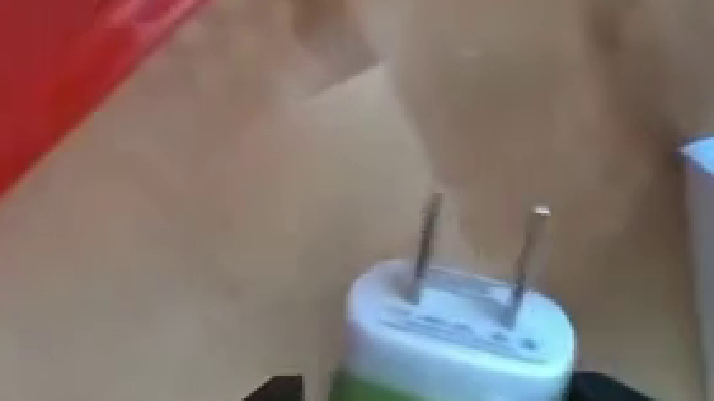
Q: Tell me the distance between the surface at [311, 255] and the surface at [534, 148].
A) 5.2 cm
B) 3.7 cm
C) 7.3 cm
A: B)
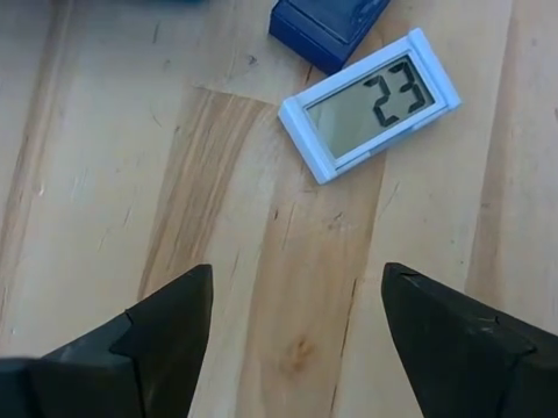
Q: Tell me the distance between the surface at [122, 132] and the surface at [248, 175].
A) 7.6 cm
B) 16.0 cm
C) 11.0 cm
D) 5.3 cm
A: D)
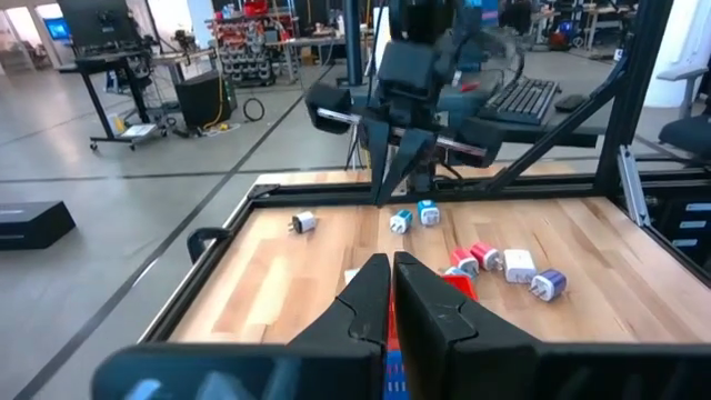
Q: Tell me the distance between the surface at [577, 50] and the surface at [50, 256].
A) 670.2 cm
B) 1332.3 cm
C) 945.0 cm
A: A)
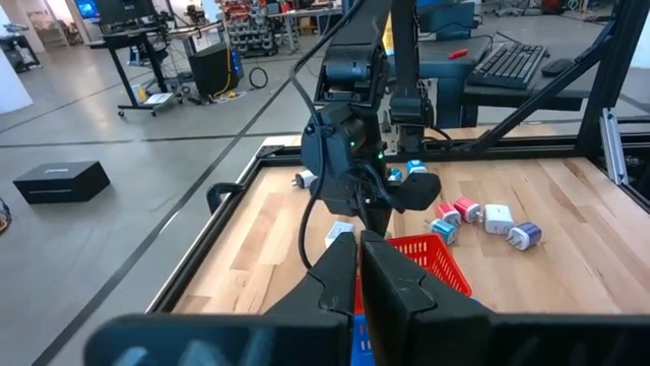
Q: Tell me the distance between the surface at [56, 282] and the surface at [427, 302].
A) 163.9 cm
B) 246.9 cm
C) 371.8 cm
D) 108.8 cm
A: B)
